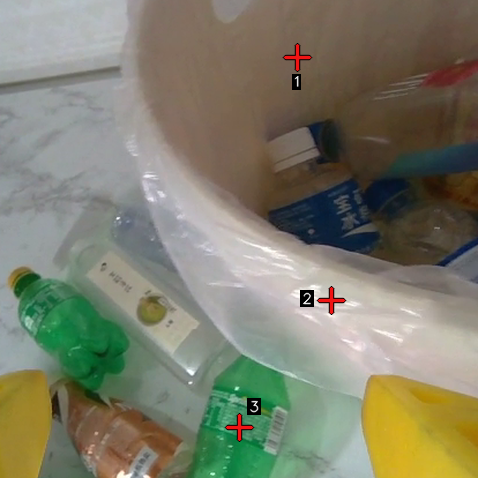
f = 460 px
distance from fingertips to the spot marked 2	4 centimeters.
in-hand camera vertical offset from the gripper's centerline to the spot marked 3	19 centimeters down.
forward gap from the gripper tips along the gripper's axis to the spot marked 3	16 centimeters.
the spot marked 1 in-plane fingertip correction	6 centimeters right / 5 centimeters up.
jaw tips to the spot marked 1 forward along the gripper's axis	24 centimeters.
